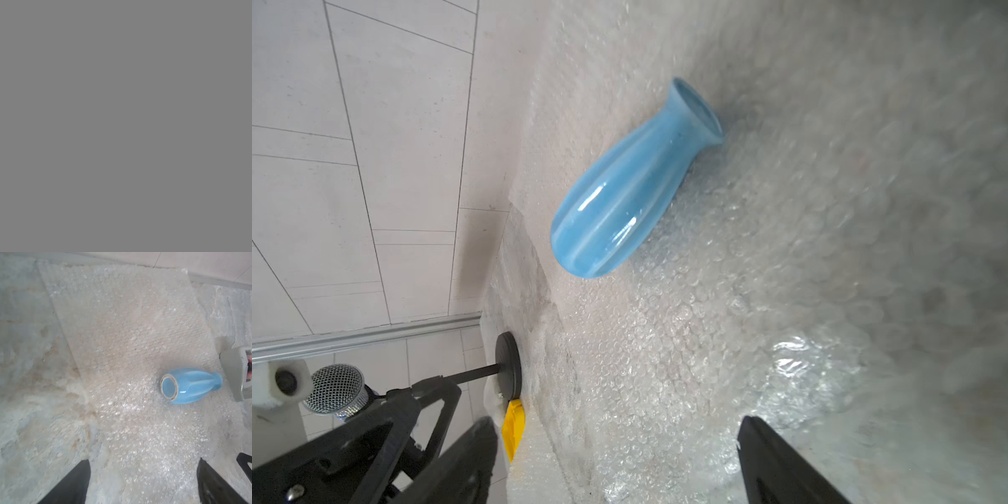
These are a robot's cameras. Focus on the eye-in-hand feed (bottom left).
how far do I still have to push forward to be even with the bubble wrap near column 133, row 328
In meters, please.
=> 0.201 m.
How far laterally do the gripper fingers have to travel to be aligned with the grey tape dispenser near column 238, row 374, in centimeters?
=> Right 20.4 cm.
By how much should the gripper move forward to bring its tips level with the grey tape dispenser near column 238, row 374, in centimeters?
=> 22.1 cm.
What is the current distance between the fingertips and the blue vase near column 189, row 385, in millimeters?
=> 158 mm.
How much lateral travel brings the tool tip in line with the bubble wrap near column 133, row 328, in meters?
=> Left 0.021 m.
